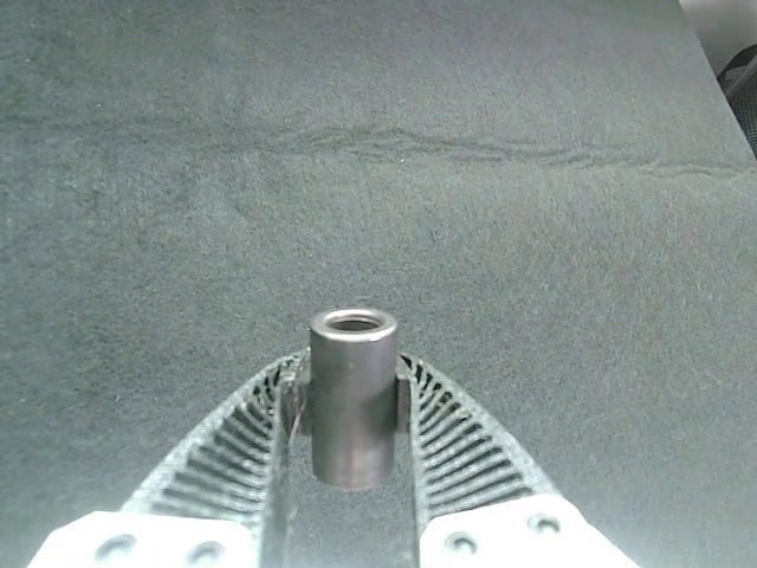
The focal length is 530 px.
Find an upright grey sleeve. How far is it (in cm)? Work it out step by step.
Pixel: (350, 408)
Endpoints: (306, 399), (396, 399)
Size in the image = 396 - 306 = 90 px
True size ≈ 2.0 cm
Depth = focal length × true size / size in the image = 530 × 2.0 / 90 = 11.8 cm
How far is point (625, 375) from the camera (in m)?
0.27
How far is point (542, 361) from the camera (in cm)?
25.4
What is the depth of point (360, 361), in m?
0.12
